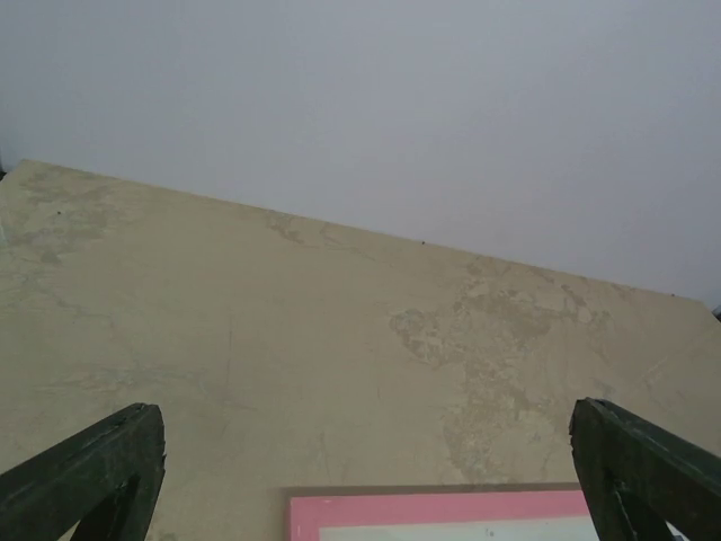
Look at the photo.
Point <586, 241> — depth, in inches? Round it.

It's about 27 inches away.

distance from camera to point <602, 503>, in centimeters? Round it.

That's 8 centimeters.

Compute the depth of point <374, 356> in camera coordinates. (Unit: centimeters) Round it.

Somewhere near 47 centimeters.

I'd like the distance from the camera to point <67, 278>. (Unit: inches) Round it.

I'd say 16 inches.

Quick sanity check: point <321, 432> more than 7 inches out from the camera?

yes

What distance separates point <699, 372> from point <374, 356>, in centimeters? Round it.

Roughly 52 centimeters.

